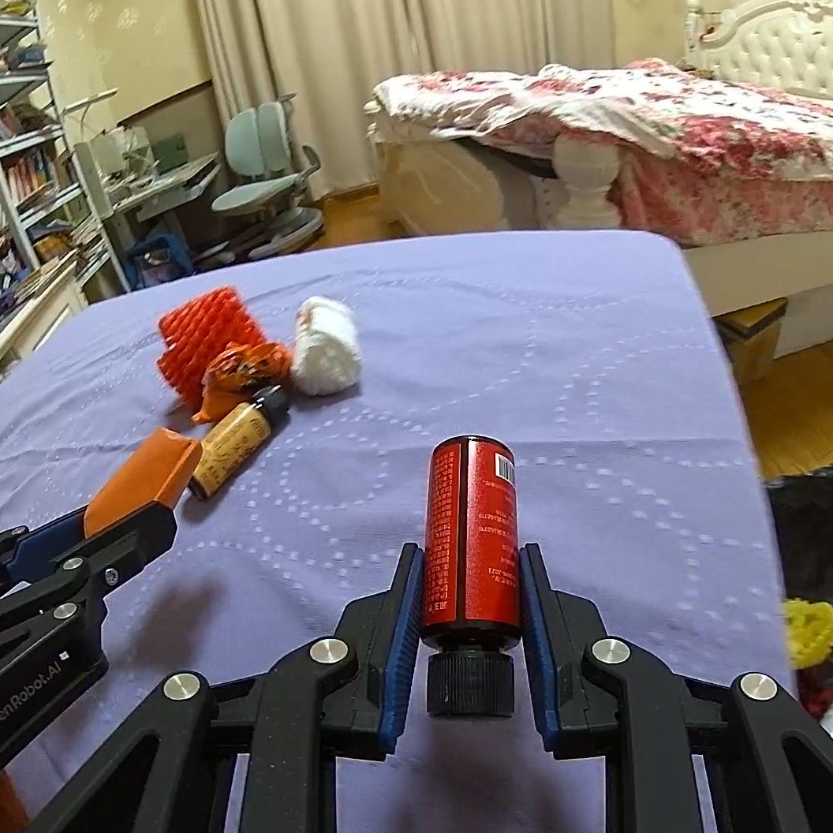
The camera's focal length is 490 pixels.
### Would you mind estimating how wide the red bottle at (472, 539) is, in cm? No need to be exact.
2 centimetres

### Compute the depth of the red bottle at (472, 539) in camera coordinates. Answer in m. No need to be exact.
0.11 metres

